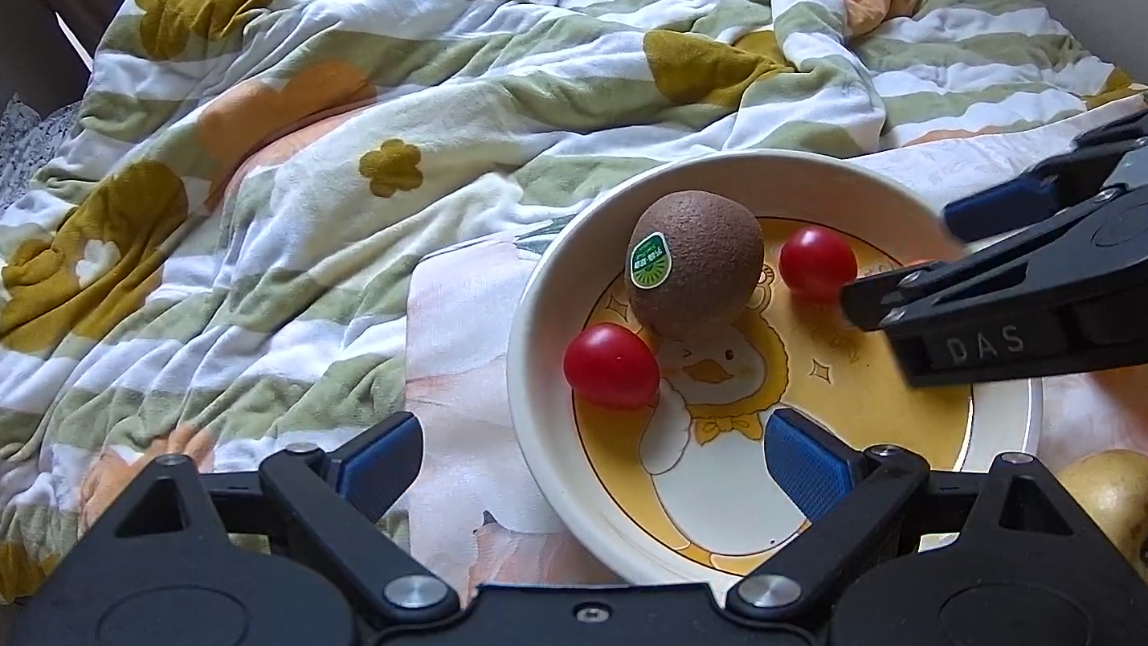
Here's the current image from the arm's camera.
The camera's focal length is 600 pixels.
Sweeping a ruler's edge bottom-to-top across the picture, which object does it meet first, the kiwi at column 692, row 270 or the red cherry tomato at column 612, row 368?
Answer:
The red cherry tomato.
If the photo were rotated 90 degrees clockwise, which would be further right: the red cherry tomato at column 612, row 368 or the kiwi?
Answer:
The kiwi.
